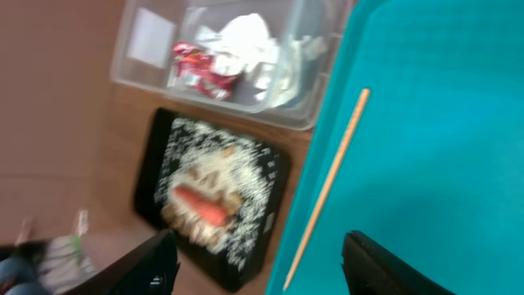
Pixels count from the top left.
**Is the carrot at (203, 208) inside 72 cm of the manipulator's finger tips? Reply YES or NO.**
YES

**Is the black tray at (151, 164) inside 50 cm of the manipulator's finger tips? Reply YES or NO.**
YES

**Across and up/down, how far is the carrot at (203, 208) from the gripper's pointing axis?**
7.9 cm left, 16.0 cm down

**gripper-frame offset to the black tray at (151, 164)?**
19.5 cm left, 15.5 cm down, 34.5 cm forward

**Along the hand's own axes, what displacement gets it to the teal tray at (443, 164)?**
16.2 cm right, 4.0 cm down, 13.5 cm forward

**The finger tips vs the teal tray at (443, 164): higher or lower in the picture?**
lower

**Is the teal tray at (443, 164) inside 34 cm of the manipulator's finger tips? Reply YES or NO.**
YES

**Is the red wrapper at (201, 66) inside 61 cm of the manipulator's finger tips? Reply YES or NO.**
YES

